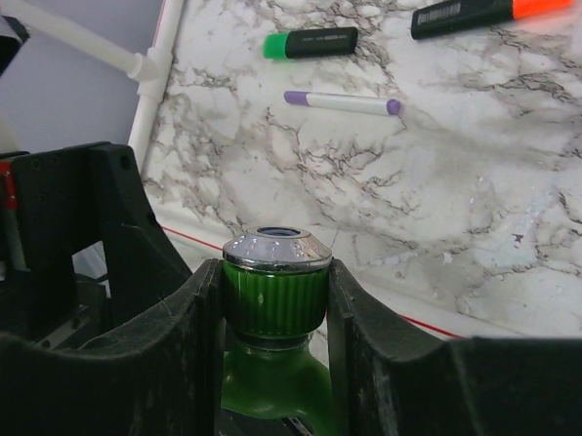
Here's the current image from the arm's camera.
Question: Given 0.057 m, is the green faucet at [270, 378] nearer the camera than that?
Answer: No

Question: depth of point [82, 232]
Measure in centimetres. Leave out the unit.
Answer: 18.9

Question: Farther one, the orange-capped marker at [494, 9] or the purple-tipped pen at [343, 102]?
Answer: purple-tipped pen

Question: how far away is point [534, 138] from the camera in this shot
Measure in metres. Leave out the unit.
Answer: 0.247

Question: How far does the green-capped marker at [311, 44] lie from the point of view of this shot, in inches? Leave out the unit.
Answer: 14.2

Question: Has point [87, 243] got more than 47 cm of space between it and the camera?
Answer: No

